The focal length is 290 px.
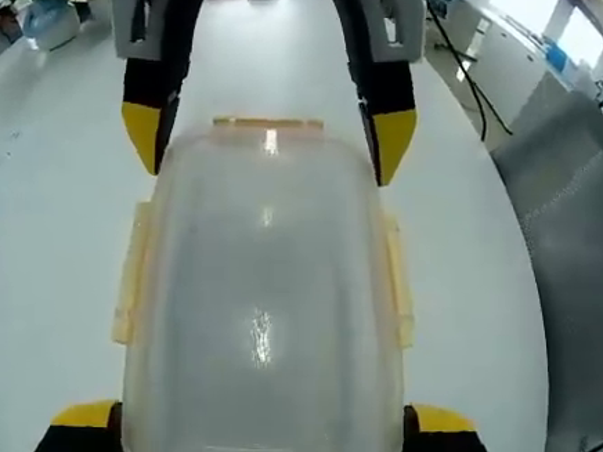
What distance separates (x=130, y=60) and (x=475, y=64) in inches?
122.70

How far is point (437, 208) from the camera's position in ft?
0.785

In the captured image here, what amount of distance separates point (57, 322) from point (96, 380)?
0.053 metres

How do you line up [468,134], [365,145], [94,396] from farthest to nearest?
[468,134] > [365,145] > [94,396]

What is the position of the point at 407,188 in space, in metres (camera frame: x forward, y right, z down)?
(0.243, 0.092, -0.035)

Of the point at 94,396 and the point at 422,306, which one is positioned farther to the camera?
the point at 422,306

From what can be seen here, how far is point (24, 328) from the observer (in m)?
0.131

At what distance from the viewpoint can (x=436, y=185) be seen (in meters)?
0.253

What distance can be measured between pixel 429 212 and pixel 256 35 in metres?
0.352

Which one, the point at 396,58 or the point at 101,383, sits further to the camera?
the point at 101,383

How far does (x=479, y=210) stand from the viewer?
0.252m

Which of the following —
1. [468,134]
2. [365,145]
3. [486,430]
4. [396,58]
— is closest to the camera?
[396,58]

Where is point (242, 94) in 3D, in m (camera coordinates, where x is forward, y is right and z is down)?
(0.279, -0.056, -0.139)

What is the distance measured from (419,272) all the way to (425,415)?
0.132 meters

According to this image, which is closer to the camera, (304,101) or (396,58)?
(396,58)

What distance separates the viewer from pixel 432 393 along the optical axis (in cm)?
15.9

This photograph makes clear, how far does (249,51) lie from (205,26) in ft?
0.461

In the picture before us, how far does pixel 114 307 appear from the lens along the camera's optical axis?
0.155 meters

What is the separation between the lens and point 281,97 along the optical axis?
11.15 inches

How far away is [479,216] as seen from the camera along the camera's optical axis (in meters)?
0.248

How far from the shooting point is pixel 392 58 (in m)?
0.098

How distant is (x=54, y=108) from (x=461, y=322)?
49.7 centimetres

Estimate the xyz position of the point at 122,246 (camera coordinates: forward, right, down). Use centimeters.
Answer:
(17.8, -12.5, 1.1)
